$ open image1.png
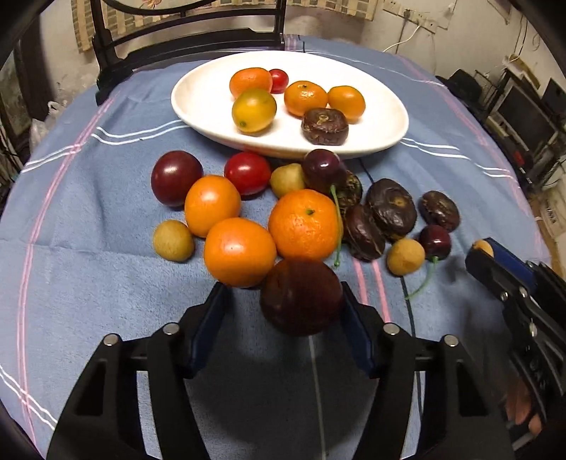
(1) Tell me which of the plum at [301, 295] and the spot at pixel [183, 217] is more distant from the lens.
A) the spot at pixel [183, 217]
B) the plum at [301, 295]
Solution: A)
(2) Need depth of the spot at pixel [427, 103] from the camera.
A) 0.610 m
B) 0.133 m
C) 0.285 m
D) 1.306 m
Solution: C)
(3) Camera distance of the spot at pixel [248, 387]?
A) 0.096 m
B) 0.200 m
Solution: A)
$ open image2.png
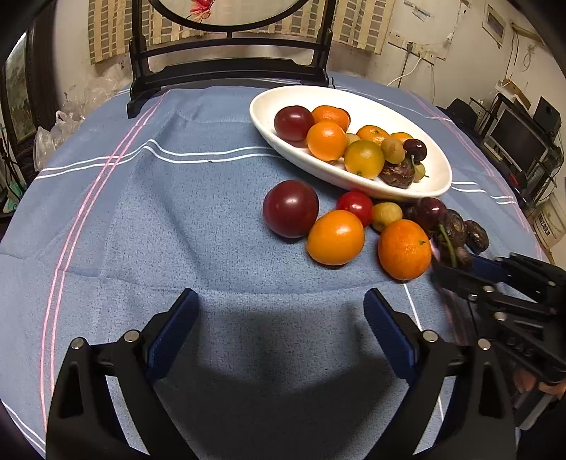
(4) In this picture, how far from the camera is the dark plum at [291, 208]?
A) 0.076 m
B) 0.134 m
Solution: B)
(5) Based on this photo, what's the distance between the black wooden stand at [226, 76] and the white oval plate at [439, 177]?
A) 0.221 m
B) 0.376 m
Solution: B)
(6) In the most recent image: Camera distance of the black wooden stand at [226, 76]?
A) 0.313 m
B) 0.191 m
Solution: A)
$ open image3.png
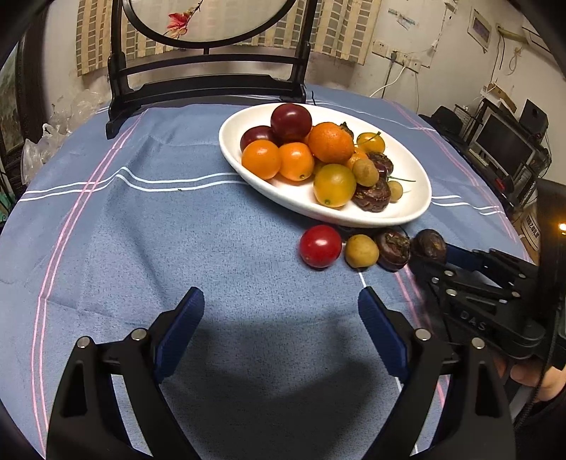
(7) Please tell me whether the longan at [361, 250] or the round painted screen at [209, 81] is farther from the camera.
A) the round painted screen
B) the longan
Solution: A)
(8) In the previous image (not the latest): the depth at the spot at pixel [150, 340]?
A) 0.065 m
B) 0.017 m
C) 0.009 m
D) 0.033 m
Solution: A)
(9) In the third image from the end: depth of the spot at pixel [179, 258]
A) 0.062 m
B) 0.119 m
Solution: B)
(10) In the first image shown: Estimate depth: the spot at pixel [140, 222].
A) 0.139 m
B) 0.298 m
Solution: A)
